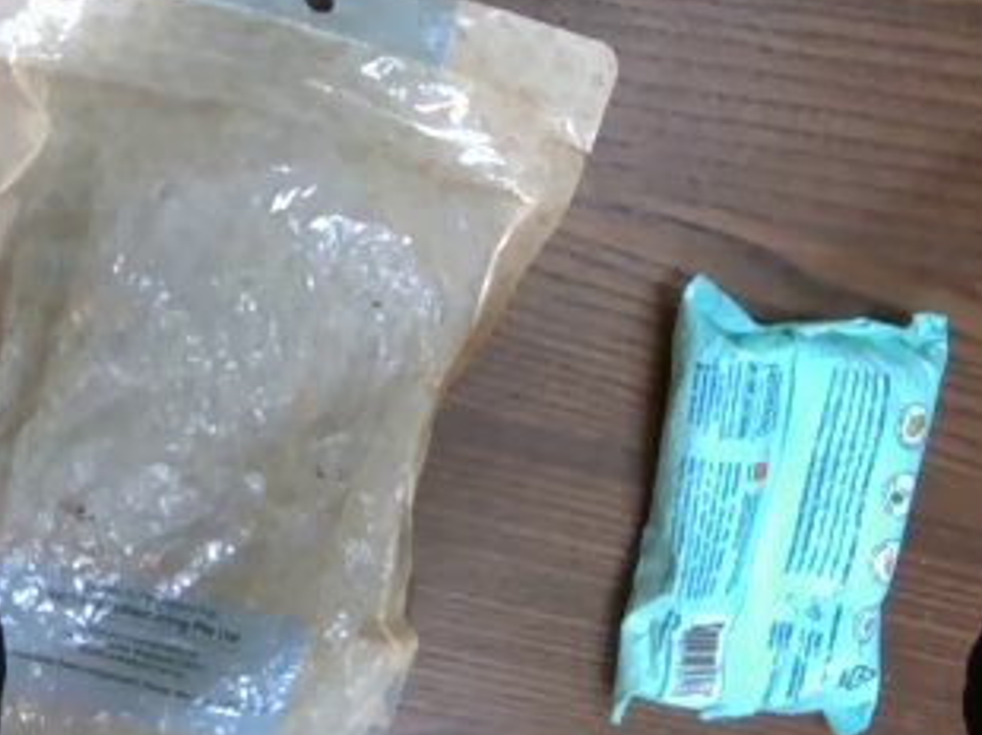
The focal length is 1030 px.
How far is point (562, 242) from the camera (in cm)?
29.1
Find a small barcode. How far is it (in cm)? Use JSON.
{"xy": [698, 670], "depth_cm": 28.8}
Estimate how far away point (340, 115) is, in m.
0.255
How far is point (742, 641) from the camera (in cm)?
28.9
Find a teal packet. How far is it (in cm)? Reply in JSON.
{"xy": [803, 397], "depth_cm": 27.5}
